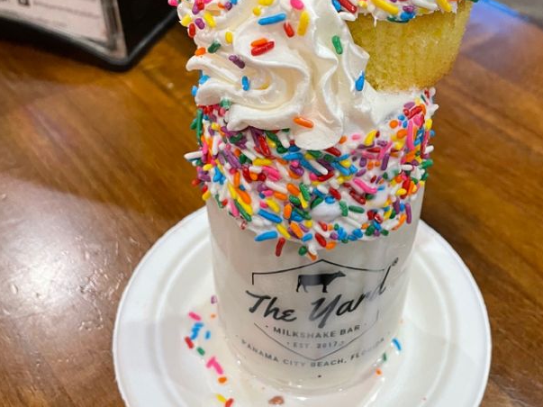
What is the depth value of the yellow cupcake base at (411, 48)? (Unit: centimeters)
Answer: In this image, the depth of the yellow cupcake base at (411, 48) is roughly 39.3 centimeters.
